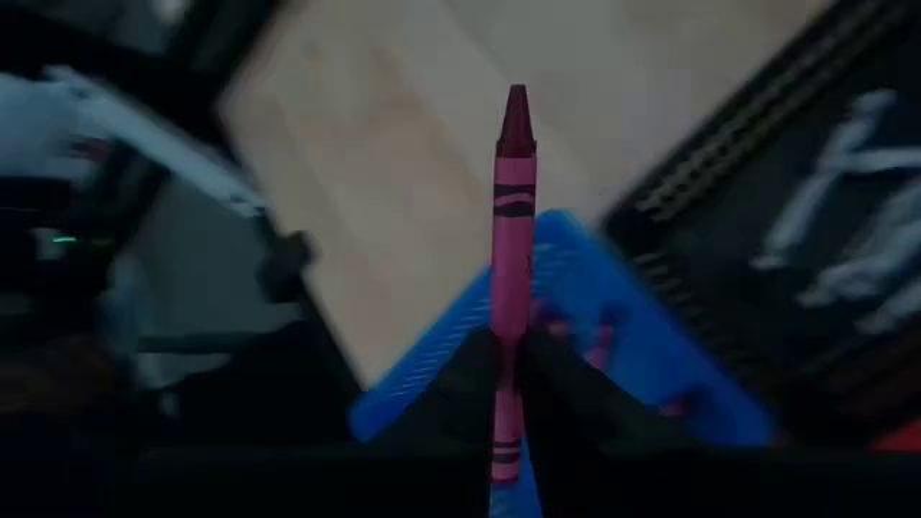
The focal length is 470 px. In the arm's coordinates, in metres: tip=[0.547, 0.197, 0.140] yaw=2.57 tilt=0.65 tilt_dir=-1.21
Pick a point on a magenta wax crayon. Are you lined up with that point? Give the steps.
Magenta wax crayon: at (507, 246)
Going straight down, the gripper lands at: (636, 302)
Offset right in the picture ≈ 0.009 m (measured in the arm's xy plane; from this camera angle, the point appears left of the landing spot)
Offset up in the picture ≈ 0.021 m
Picture right, in the arm's axes = (cos(yaw), sin(yaw)) = (cos(2.57), sin(2.57)) = (-0.841, 0.541)
Picture up, in the arm's axes = (-sin(yaw), cos(yaw)) = (-0.541, -0.841)
Move = offset right * picture right + offset up * picture up = 0.009 * (-0.841, 0.541) + 0.021 * (-0.541, -0.841) = (-0.019, -0.013) m
New position = tip + move = (0.547, 0.197) + (-0.019, -0.013) = (0.528, 0.184) m
Distance to move = sqrt((-0.019)^2 + (-0.013)^2) = 0.023 m
Lined up (within 0.02 m)? 0.023 >= 0.02, so no
